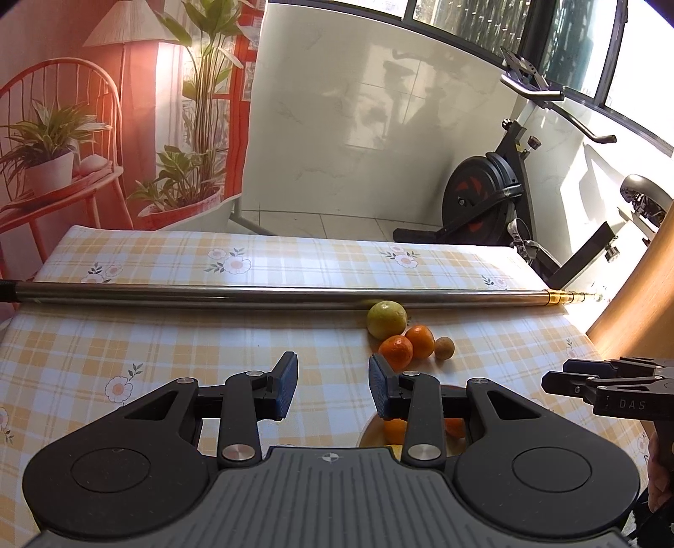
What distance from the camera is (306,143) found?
1263mm

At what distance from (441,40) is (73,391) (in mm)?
1618

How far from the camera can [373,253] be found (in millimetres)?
499

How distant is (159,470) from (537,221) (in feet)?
4.846

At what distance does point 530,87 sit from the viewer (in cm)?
75.3

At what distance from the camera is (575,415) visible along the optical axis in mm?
307

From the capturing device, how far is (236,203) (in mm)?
1212

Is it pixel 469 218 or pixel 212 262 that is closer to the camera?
pixel 212 262

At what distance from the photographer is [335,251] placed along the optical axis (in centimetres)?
48.3

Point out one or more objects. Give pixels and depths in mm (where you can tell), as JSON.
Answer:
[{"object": "wooden panel", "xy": [632, 304]}, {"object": "bowl", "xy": [371, 434], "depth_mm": 249}]

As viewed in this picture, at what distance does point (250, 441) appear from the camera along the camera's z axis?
0.212 feet

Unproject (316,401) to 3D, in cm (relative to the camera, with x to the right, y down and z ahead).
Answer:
(-1.4, 11.1, 28.7)

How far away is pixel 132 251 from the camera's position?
15.35 inches

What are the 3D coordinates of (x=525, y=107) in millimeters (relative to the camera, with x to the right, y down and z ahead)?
(741, -674, 885)

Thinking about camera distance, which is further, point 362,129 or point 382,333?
point 362,129

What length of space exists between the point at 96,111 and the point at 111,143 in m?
0.108

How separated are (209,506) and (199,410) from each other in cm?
4.7

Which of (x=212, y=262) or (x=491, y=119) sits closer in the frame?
(x=212, y=262)
